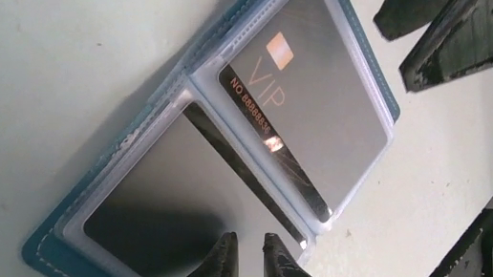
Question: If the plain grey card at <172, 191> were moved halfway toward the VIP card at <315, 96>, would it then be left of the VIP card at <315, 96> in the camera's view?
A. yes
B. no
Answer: A. yes

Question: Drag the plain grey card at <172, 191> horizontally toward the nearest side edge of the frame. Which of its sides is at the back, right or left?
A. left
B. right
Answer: B. right

